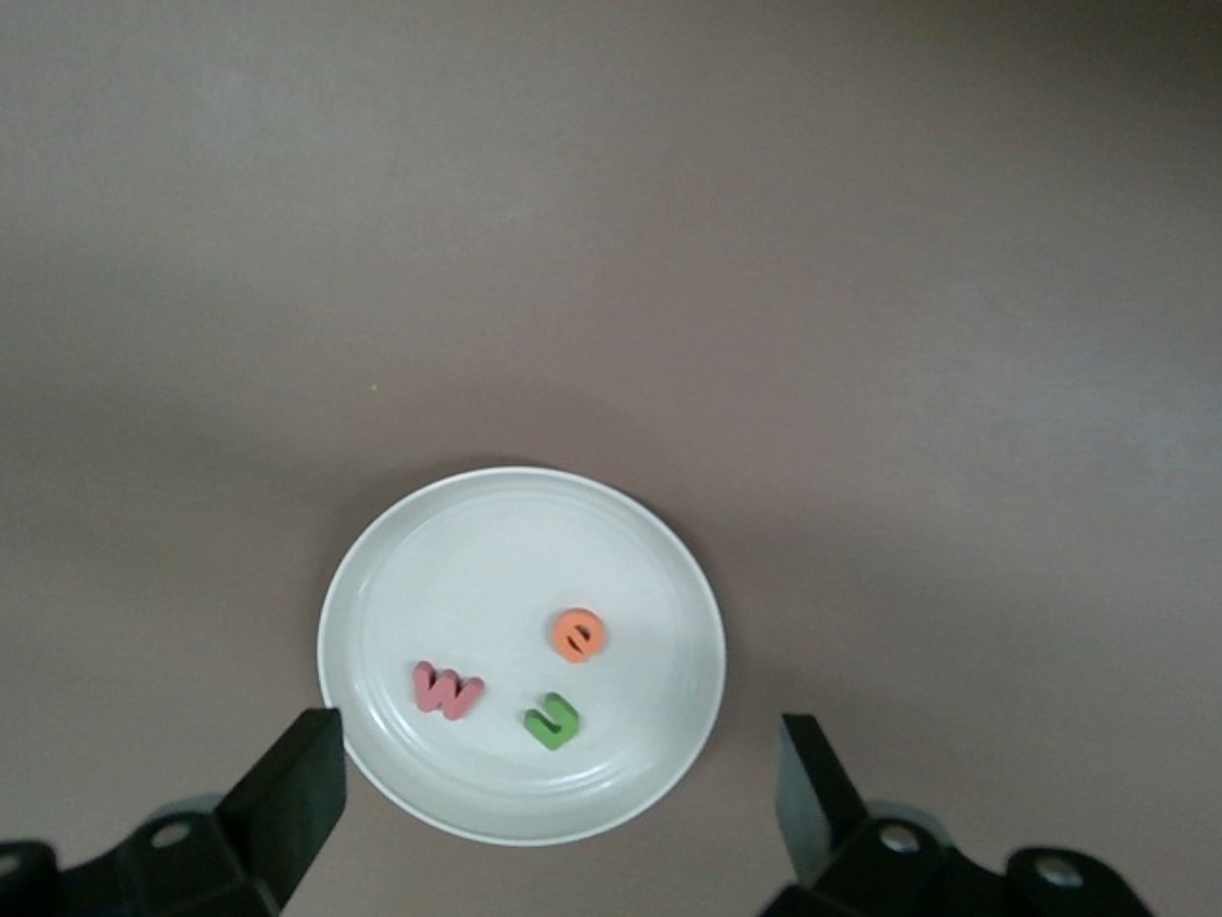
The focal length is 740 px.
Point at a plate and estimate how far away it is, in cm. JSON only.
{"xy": [461, 581], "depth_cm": 37.4}
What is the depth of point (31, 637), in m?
0.387
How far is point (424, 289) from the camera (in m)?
0.354
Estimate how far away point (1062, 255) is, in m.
0.350
